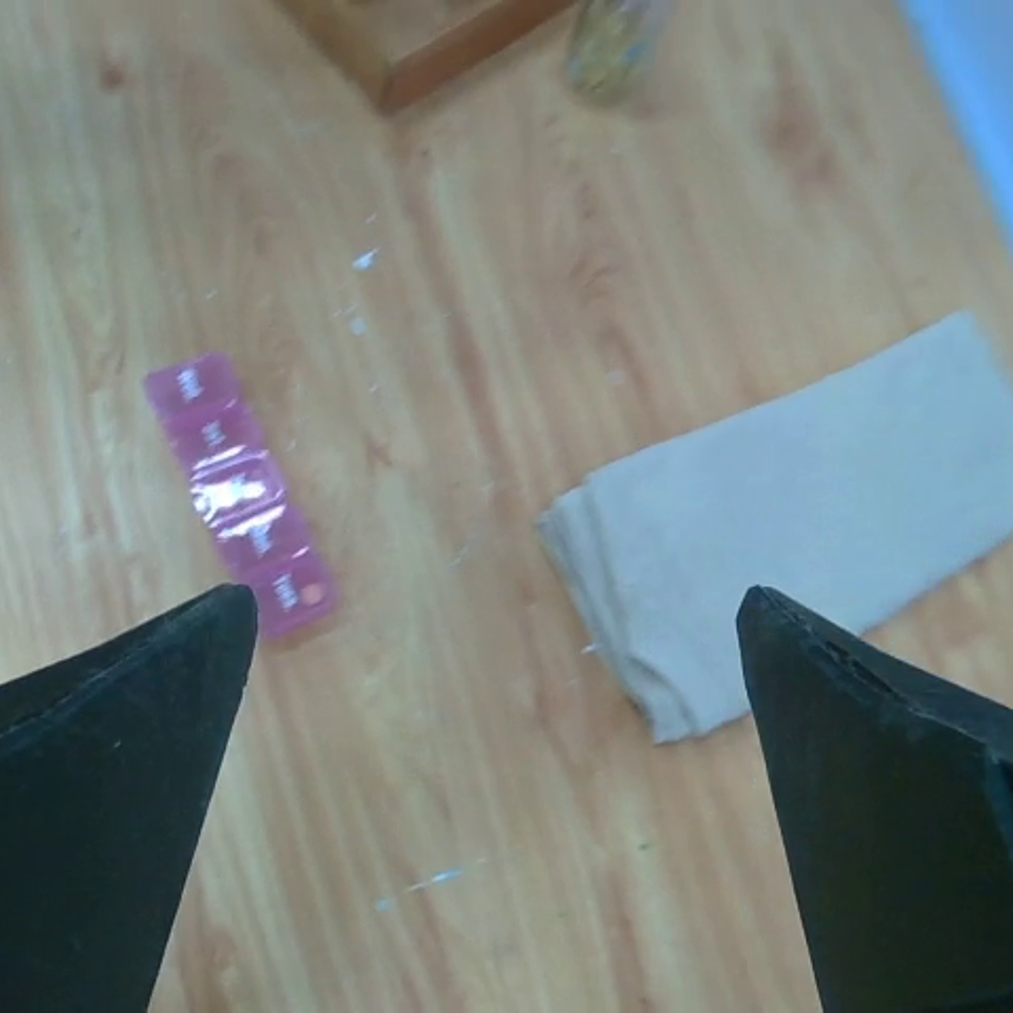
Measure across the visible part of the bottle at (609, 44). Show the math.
Real size: about 5.0 cm
Edge pixels: (572, 35), (648, 54)
Size in pixels = sqrt((648 - 572)^2 + (54 - 35)^2) = 78 px
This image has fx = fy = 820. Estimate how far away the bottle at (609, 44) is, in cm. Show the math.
Distance = focal length * real size / size in pixels = 820 * 5.0 / 78 = 52.6 cm
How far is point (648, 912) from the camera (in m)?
0.413
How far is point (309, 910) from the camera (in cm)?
37.4
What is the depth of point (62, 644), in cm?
37.6
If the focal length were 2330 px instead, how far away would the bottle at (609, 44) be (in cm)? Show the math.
Distance = focal length * real size / size in pixels = 2330 * 5.0 / 78 = 149.4 cm
